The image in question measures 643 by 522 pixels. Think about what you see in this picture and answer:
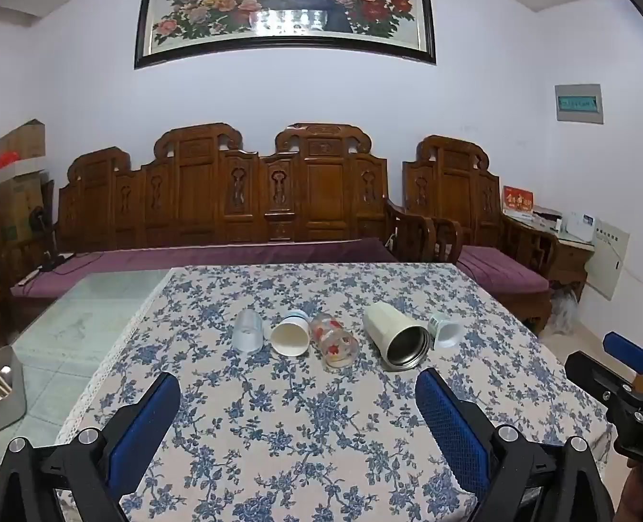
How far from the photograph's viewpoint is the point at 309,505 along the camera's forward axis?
0.25 m

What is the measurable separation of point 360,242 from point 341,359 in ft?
3.52

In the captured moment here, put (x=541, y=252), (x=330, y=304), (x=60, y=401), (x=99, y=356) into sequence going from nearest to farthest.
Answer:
(x=60, y=401)
(x=99, y=356)
(x=330, y=304)
(x=541, y=252)

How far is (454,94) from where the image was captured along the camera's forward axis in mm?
1505

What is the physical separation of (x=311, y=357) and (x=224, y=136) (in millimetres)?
1391

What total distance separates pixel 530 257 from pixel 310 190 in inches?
51.03

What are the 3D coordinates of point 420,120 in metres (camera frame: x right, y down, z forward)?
(0.596, -0.845, 1.550)

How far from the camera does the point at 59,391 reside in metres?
0.34

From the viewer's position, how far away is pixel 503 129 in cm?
157.7

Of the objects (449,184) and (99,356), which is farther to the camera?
(449,184)

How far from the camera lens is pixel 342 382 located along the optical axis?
18.11 inches

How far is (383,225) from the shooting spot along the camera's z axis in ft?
5.29

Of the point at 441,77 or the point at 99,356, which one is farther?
the point at 441,77

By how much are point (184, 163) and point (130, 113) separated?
0.54 meters

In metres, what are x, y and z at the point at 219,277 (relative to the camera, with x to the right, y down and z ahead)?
(-0.298, 0.047, 0.830)

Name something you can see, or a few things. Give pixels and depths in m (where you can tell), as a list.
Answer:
- small pale green cup (444, 331): 0.543 m
- bare glass tabletop (75, 319)
- white paper cup (291, 333): 0.514 m
- clear plastic cup (247, 329)
- blue floral tablecloth (299, 434): 0.353 m
- cream steel-lined tumbler (396, 336)

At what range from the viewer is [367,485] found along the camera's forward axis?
27.9 centimetres

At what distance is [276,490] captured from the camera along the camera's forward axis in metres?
0.27
